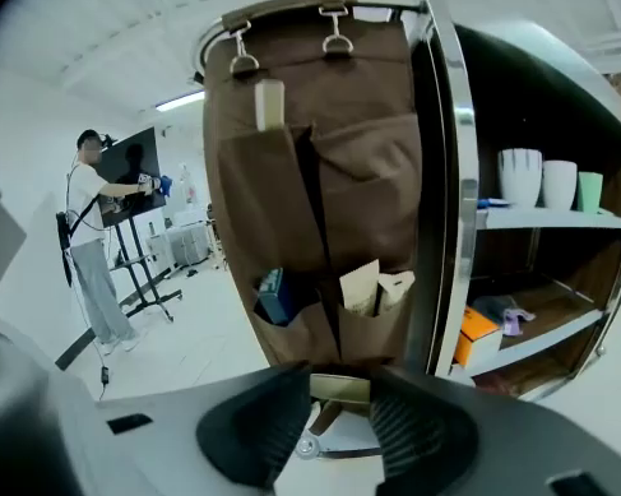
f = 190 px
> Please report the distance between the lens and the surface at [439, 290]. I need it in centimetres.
21.4 centimetres
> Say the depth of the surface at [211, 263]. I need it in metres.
3.400 metres
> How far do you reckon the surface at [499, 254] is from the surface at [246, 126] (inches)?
33.9 inches
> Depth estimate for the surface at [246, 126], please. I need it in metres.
0.203 metres
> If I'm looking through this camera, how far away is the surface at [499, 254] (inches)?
20.7 inches
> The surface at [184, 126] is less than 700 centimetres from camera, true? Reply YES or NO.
YES
